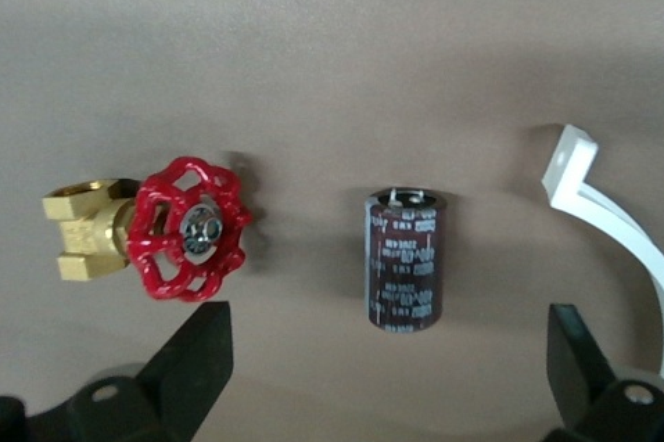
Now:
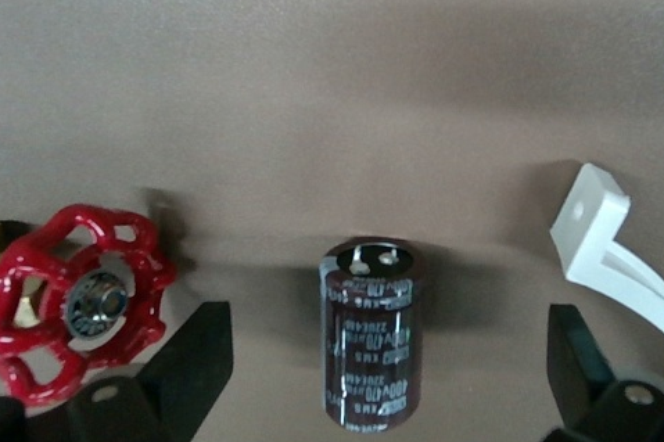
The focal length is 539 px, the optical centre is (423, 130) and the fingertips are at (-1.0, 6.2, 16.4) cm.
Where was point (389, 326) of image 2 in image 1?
[418, 244]
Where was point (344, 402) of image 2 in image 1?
[384, 307]
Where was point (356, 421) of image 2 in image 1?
[393, 322]
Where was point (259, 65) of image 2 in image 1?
[318, 55]
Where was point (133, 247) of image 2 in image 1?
[223, 192]
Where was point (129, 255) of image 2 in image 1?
[220, 198]
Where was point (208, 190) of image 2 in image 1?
[277, 152]
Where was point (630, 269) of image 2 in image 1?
[599, 201]
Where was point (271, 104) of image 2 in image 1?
[326, 84]
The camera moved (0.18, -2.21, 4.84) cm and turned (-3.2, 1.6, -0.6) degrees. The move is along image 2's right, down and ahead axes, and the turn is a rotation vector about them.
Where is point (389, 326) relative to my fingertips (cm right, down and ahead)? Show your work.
Match in image 1: (418, 244)
Lens distortion: small
Corrected for the turn = (418, 244) rotated by (3.2, -1.6, 0.6) degrees = (402, 213)
Shift in y = 213 - 326 = -113 px
Pixels from centre = 213 - 130 = 83 px
Depth = (focal length * move down - pixels from centre * move ahead) / shift = (539 * (-2.21) - 83 * 4.84) / (-113) = (-1191.19 - 401.72) / (-113) = -1592.91 / (-113) = 14.1 cm
Right of the camera = (x - centre x) * depth / focal length = (389 - 423) * 14.1 / 539 = -0.9 cm
Down from the camera = (y - centre y) * depth / focal length = (326 - 130) * 14.1 / 539 = 5.1 cm
Offset = (right, down, depth) - fingertips = (-0.9, 5.1, 14.1) - (-1.0, 6.2, 16.4) = (0.1, -1.1, -2.3) cm
Between the fingers? maybe
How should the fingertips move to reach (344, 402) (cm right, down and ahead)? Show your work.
Match in image 1: (384, 307)
Lens distortion: small
Corrected for the turn = (384, 307) rotated by (3.2, -1.6, 0.6) degrees = (368, 274)
Shift in y = 274 - 402 = -128 px
Pixels from centre = 274 - 130 = 144 px
Depth = (focal length * move down - pixels from centre * move ahead) / shift = (539 * (-2.21) - 144 * 4.84) / (-128) = (-1191.19 - 696.96) / (-128) = -1888.15 / (-128) = 14.8 cm
Right of the camera = (x - centre x) * depth / focal length = (344 - 423) * 14.8 / 539 = -2.2 cm
Down from the camera = (y - centre y) * depth / focal length = (402 - 130) * 14.8 / 539 = 7.5 cm
Offset = (right, down, depth) - fingertips = (-2.2, 7.5, 14.8) - (-1.0, 6.2, 16.4) = (-1.2, 1.3, -1.6) cm
Between the fingers? maybe
